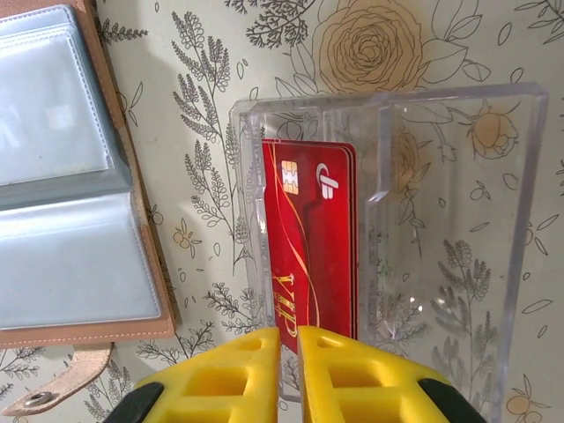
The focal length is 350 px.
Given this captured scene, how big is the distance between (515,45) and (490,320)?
11.5cm

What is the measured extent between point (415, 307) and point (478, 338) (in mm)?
34

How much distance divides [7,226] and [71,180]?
4.2cm

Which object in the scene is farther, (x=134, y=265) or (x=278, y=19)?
(x=134, y=265)

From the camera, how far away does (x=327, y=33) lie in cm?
12.8

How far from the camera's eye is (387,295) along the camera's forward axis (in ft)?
0.516

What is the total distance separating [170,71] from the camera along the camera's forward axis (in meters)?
0.138

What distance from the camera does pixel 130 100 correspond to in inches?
5.63

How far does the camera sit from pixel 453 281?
15.2 centimetres

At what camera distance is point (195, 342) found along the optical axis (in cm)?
17.7

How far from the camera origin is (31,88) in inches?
5.30

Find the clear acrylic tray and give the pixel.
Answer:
[458,220]

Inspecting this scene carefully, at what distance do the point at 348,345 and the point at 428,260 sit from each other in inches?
3.51

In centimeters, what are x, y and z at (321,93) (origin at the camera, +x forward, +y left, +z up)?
(13.5, -1.4, 4.6)

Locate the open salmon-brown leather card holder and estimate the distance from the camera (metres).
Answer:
(70,256), 0.155 metres

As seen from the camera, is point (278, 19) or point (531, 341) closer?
point (278, 19)

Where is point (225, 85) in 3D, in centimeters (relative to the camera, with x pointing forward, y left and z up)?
(13.7, 2.4, 5.0)

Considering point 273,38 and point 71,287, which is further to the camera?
point 71,287

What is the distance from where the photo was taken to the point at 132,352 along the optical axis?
0.599 feet
